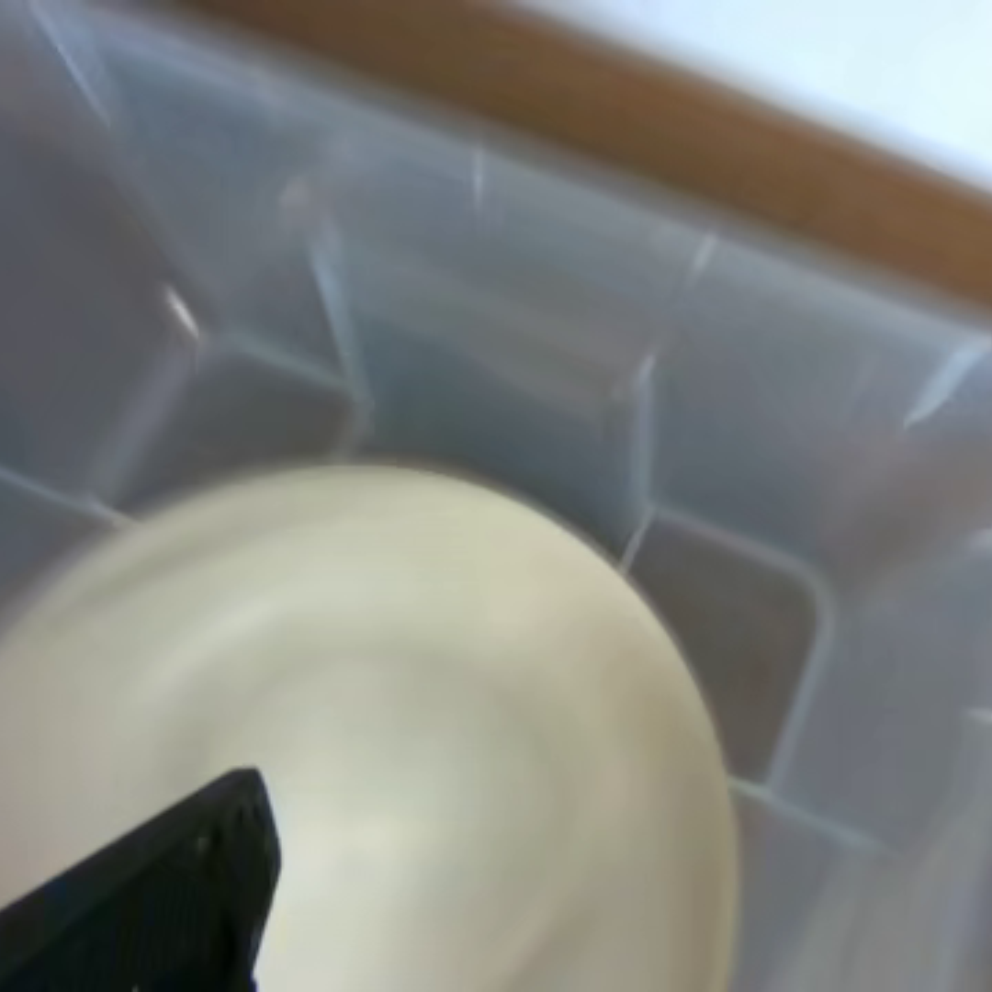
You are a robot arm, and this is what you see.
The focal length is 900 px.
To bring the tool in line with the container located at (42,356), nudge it left.
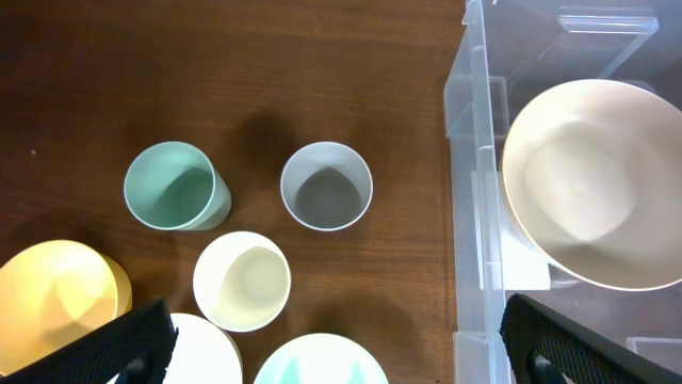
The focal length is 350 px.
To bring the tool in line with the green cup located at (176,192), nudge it left.
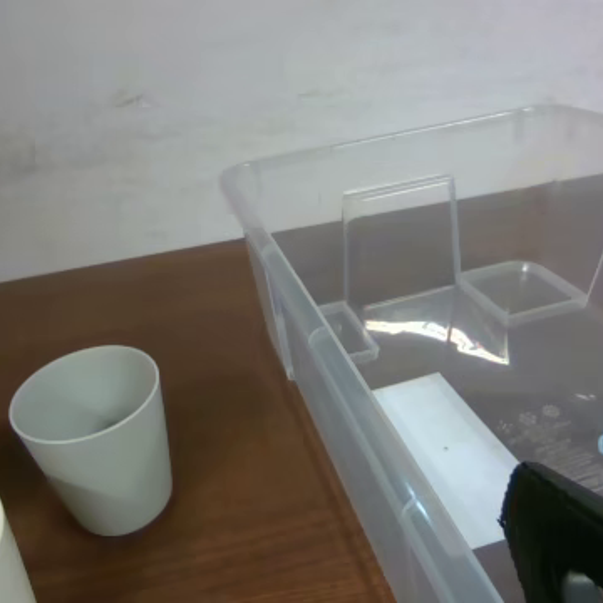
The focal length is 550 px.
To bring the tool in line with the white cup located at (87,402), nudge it left.
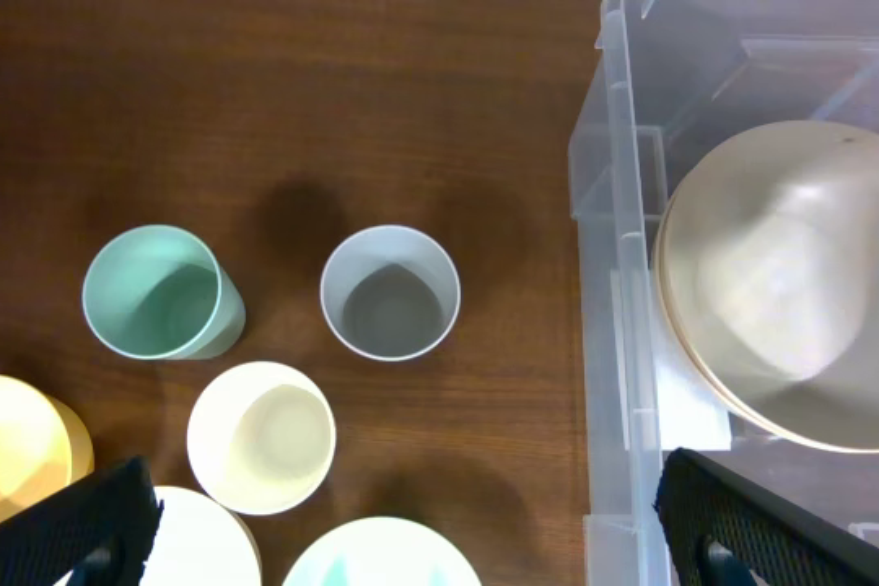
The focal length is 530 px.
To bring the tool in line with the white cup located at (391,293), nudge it left.
